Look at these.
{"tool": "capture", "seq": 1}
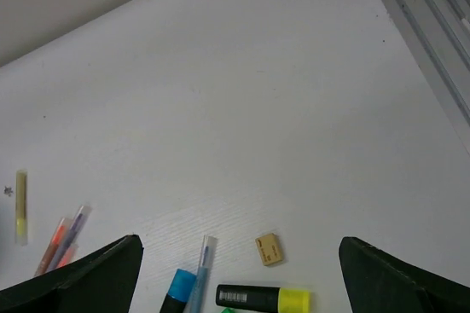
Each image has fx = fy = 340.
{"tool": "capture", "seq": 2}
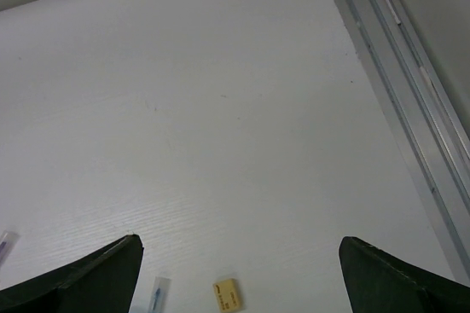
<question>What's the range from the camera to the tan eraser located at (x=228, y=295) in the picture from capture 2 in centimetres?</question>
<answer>35.3</answer>
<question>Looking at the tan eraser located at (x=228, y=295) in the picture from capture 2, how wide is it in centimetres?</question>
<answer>2.6</answer>
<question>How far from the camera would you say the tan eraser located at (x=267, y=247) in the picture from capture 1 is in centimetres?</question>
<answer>37.7</answer>
